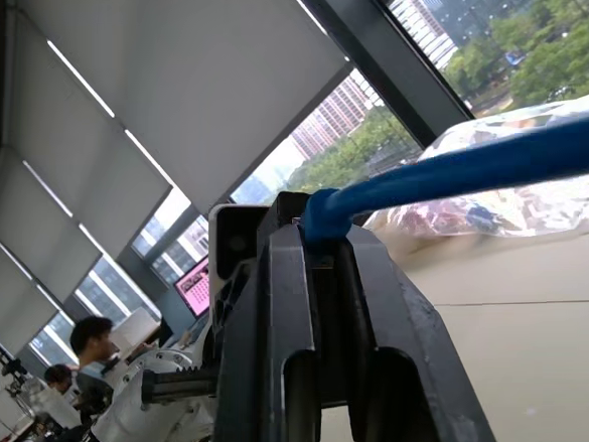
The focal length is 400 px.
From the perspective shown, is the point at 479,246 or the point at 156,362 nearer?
the point at 156,362

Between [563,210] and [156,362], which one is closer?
[156,362]

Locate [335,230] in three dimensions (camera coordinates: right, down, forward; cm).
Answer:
(0.8, 0.2, 7.6)

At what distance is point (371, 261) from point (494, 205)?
1.628 ft

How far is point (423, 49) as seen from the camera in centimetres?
133.7

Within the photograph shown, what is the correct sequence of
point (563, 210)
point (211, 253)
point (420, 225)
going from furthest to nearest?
point (420, 225) → point (563, 210) → point (211, 253)

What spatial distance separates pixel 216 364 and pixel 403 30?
1.402 m

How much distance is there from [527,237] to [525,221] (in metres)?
0.020

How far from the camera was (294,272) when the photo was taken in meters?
0.074

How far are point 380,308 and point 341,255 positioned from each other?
0.015m

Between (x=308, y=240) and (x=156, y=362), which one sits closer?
(x=308, y=240)

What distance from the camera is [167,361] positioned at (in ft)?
0.951

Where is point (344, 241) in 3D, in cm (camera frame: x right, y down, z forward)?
(1.0, 0.4, 7.9)

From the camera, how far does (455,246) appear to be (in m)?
0.553

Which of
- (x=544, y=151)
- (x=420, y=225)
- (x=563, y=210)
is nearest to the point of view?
(x=544, y=151)

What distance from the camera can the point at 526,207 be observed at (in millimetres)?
473

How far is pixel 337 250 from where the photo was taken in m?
0.078

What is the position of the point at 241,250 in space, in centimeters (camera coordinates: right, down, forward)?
(-2.8, 1.6, 21.0)

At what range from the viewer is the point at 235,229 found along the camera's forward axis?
0.692 feet

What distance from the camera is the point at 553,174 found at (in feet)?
0.166

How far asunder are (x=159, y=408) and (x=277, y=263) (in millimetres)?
242

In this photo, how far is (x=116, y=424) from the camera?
0.258 m
